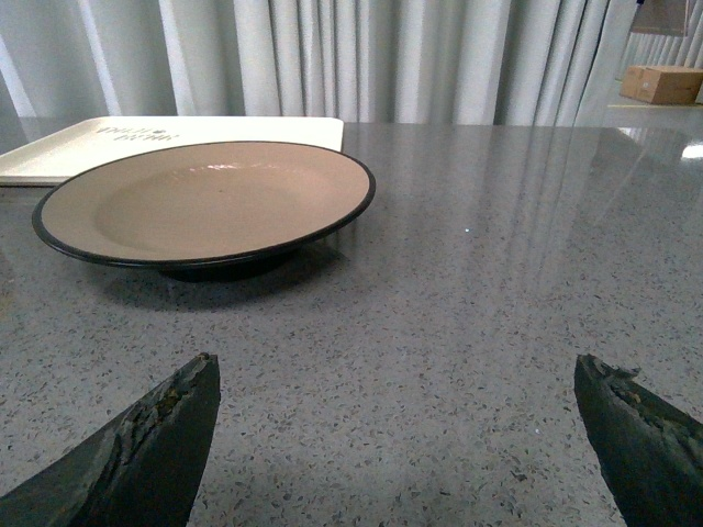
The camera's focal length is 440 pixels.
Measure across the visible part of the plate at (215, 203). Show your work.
Physical span ≈ 21.3 cm
Edges: (35, 228), (373, 182)
Span in the image = √((373 - 35)² + (228 - 182)²) = 341 px
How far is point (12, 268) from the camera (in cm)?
30.7
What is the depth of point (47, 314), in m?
0.26
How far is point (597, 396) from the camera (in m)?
0.09
